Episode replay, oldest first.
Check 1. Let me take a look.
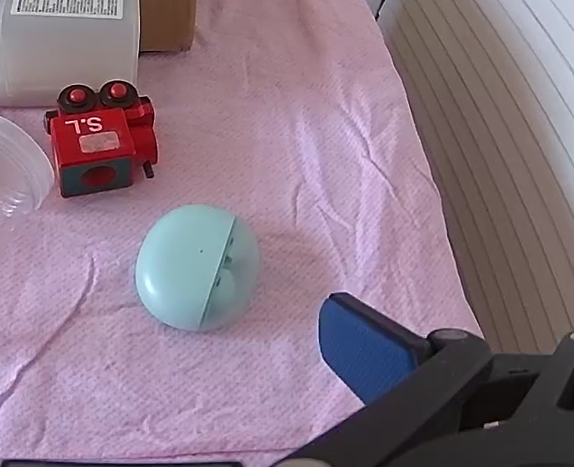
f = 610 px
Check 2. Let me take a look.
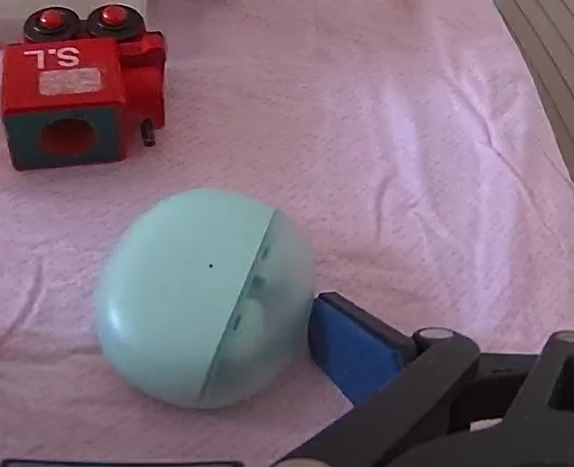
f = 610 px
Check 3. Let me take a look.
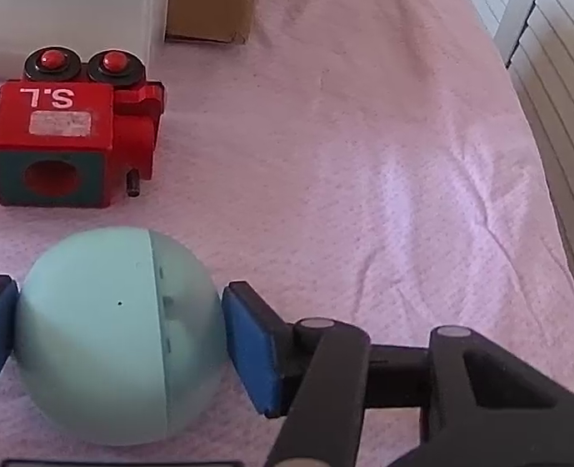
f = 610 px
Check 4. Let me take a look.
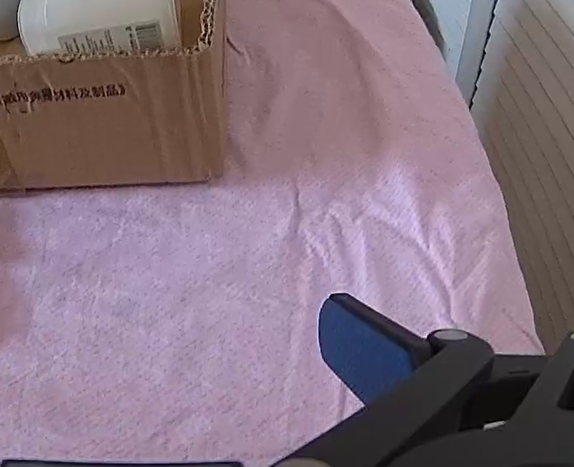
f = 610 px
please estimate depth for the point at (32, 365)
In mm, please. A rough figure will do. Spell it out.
two hundred thirty-two millimetres
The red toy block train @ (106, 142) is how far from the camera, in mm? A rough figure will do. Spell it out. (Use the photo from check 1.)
two hundred seventy-five millimetres
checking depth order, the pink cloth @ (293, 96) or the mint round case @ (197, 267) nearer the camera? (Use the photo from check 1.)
the mint round case
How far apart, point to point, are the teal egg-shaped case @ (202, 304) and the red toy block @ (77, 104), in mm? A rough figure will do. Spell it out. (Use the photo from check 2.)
sixty-nine millimetres
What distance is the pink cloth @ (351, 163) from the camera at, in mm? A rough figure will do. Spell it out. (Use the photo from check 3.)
two hundred twenty-three millimetres
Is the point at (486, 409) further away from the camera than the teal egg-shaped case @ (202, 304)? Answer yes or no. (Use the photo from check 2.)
no
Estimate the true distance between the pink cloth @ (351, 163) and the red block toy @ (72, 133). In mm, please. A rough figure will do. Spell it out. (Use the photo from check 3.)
one hundred one millimetres
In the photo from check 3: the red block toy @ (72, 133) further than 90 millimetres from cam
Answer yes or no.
yes
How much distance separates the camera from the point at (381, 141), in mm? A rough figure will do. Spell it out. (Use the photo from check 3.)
two hundred thirty-four millimetres
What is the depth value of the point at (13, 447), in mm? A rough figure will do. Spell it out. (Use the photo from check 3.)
one hundred thirty-two millimetres
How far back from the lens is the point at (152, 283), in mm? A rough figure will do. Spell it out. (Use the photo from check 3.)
one hundred twenty millimetres
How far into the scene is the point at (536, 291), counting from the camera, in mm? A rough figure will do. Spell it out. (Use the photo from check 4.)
six hundred twenty millimetres
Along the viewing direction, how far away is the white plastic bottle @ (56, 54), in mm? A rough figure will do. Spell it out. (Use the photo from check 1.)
two hundred seventy-six millimetres
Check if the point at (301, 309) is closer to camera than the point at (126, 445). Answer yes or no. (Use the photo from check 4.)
no
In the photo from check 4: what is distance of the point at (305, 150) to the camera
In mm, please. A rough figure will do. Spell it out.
three hundred seven millimetres
